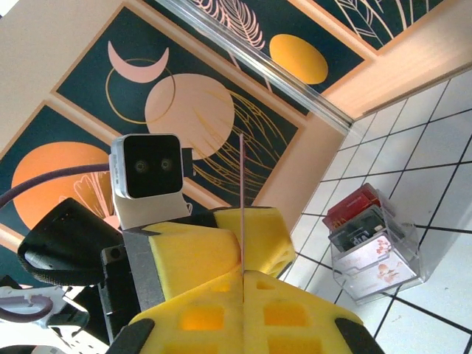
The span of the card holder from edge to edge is 13.1 cm.
